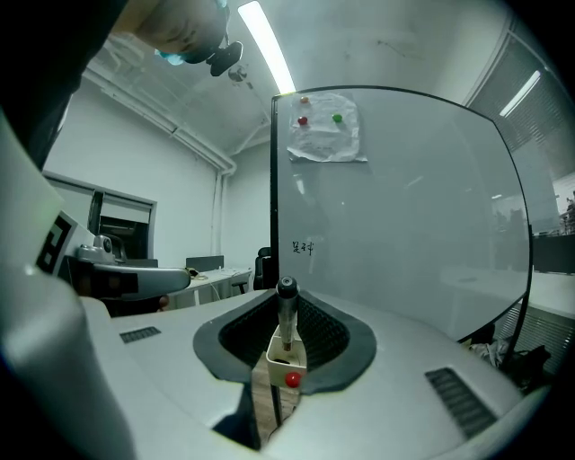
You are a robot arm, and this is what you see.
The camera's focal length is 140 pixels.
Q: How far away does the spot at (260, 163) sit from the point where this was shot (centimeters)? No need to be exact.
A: Its depth is about 263 centimeters.
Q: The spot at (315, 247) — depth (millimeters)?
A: Close to 302 millimeters.
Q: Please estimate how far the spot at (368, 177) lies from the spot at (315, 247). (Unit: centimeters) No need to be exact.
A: About 21 centimeters, straight-line.
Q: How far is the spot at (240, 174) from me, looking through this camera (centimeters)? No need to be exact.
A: About 272 centimeters.
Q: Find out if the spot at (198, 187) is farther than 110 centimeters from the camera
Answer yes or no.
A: Yes
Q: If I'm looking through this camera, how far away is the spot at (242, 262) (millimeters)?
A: About 2433 millimeters.
